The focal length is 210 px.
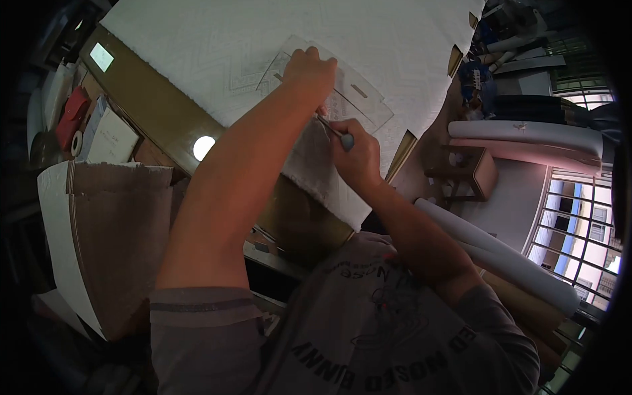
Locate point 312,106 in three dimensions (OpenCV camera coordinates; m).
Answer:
(-0.005, -0.116, 0.246)

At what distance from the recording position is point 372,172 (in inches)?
12.26

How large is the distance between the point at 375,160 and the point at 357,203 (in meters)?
0.129

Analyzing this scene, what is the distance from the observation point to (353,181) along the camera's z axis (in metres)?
0.326

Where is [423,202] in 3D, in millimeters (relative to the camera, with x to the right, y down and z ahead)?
(818, 42, 1407)

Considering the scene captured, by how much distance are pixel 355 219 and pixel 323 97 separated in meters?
0.251

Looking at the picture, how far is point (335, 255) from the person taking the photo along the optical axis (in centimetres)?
38.4

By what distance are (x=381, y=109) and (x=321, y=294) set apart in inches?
14.65

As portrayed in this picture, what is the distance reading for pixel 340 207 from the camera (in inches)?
16.11

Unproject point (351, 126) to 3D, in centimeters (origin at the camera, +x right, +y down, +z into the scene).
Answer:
(5.4, -10.9, 30.0)

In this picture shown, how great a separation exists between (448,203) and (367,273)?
1594 mm

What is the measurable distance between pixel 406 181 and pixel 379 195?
123.1 cm

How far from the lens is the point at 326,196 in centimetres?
40.0

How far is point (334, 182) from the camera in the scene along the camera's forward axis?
0.401 metres

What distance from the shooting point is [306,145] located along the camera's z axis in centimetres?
38.3

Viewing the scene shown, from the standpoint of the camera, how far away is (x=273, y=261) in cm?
41.8

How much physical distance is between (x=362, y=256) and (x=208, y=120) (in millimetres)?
390

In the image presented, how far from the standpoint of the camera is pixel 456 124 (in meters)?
1.389
